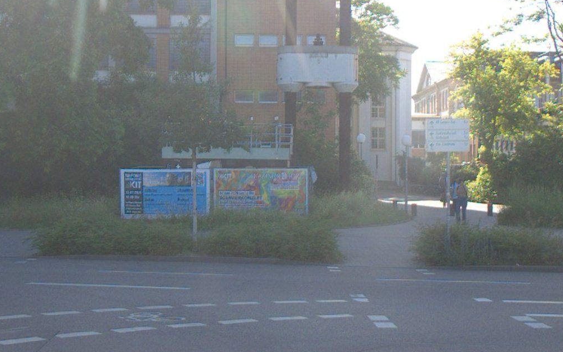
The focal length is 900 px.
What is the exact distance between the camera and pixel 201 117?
22.5 meters

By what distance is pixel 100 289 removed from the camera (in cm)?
1526

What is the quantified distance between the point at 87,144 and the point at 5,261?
42.5ft

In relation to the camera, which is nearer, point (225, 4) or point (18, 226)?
point (18, 226)

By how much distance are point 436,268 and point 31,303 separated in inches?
413

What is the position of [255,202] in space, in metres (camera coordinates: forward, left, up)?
(32.38, 0.96, -0.89)

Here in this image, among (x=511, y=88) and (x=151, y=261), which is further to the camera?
(x=511, y=88)

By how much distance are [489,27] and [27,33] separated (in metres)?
26.8

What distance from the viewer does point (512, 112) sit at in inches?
2242

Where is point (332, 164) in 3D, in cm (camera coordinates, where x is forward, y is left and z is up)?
(4318, -243, 52)

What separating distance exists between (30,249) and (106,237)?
2.06 metres

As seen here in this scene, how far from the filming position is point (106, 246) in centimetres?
2288

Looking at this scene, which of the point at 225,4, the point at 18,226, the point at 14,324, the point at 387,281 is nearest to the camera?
the point at 14,324

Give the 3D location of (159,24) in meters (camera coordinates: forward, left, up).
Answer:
(60.73, 8.27, 9.72)

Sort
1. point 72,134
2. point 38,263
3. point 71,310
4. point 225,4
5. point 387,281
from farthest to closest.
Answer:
point 225,4, point 72,134, point 38,263, point 387,281, point 71,310

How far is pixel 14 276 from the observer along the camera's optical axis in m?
17.9

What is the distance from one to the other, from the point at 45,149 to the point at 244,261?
48.3 ft

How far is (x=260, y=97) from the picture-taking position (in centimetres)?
6091

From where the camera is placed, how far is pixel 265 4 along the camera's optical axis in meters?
60.8

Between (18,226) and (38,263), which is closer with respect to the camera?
(38,263)

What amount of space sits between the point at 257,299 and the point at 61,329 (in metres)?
3.97

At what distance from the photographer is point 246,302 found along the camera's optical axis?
13492mm

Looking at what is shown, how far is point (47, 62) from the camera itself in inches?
1354
